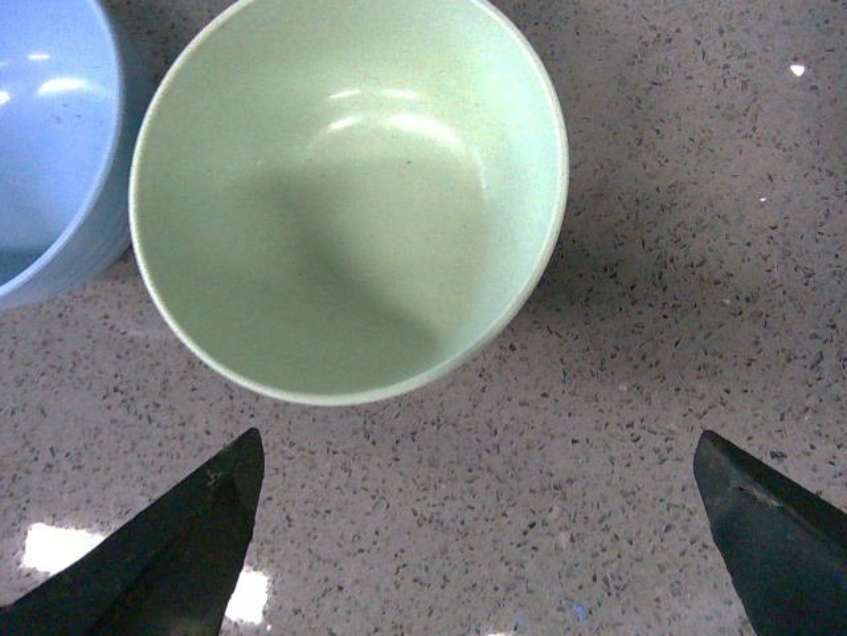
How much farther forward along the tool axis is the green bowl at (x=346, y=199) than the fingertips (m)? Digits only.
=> 0.130
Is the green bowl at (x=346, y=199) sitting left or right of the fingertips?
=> left
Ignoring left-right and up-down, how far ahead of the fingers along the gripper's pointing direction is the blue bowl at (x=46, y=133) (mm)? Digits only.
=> 173
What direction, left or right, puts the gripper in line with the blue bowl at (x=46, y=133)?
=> left
